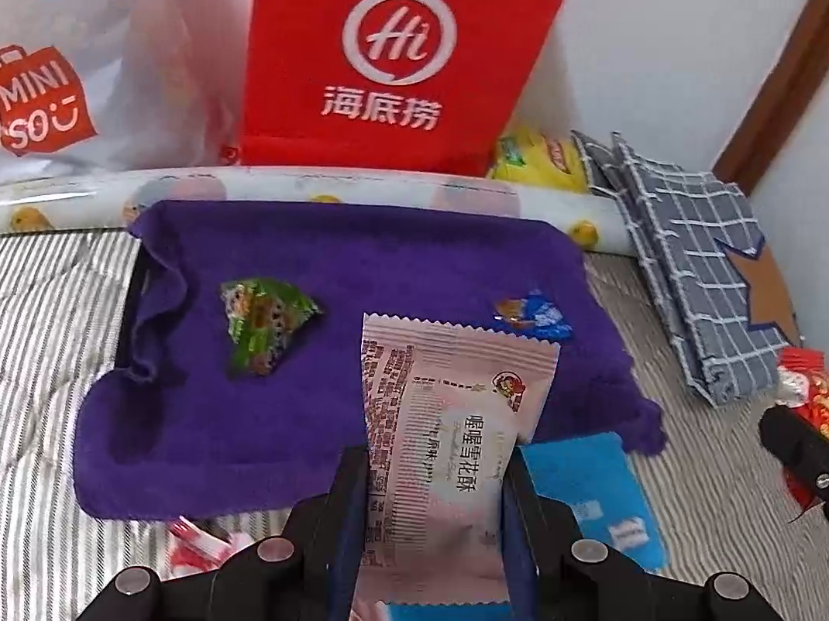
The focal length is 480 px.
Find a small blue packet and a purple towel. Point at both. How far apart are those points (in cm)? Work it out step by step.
Small blue packet: pixel (532, 317), depth ≈ 35.5 cm
Purple towel: pixel (171, 435), depth ≈ 23.5 cm
Difference across the image ≈ 23.2 cm
Depth difference = 35.5 - 23.5 = 12.0 cm
Total distance = sqrt(difference across the image^2 + depth difference^2) = sqrt(23.2^2 + 12.0^2) = 26.1 cm
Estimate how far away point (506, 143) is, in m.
0.46
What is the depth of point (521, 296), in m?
0.38
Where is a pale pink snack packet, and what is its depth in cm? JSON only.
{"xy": [451, 397], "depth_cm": 11.0}
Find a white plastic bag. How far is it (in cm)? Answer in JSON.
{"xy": [102, 79], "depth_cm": 23.6}
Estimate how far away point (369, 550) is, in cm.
10.8
